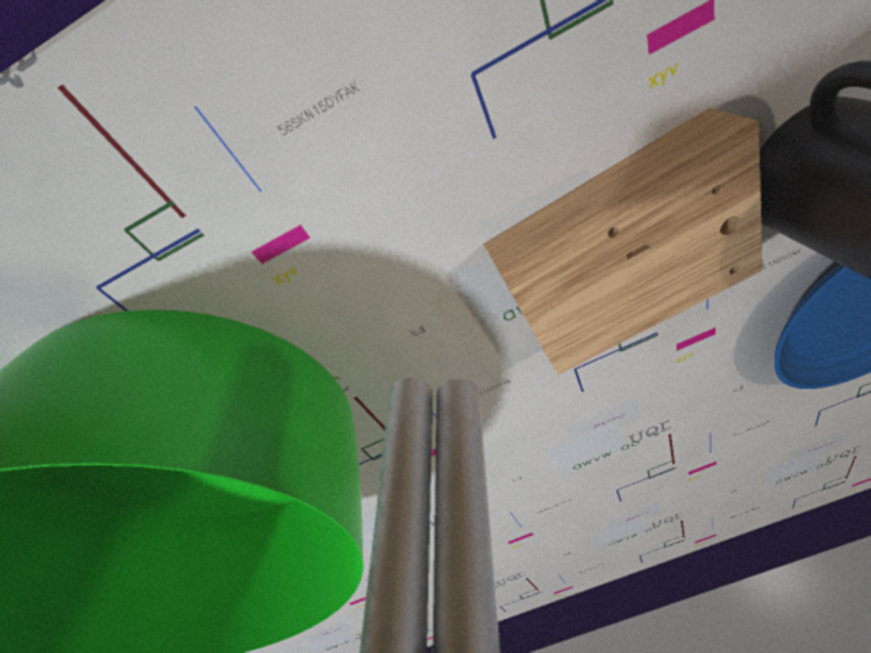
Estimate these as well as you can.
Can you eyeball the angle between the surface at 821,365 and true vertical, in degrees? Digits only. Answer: 55
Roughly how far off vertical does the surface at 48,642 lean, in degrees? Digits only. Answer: 0
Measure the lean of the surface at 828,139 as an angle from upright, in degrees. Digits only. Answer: 0
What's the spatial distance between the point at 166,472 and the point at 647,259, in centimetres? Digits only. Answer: 36
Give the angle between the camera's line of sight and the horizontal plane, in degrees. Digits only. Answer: 51
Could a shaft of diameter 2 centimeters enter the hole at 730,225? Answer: no
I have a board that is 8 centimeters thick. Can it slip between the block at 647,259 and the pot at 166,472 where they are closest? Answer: yes
